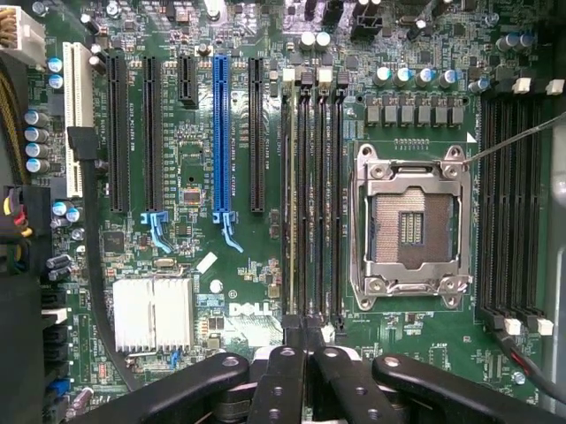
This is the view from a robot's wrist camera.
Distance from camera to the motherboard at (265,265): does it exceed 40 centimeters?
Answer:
Nope.
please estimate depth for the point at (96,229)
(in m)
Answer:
Looks like 0.203 meters.
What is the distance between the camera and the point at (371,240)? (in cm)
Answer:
21.3 centimeters from the camera.
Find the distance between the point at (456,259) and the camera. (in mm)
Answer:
214 millimeters from the camera.
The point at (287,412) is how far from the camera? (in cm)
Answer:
Estimated at 7.5 centimeters.
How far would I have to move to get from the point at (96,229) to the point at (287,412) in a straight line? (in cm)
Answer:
Straight line: 17.2 centimeters.
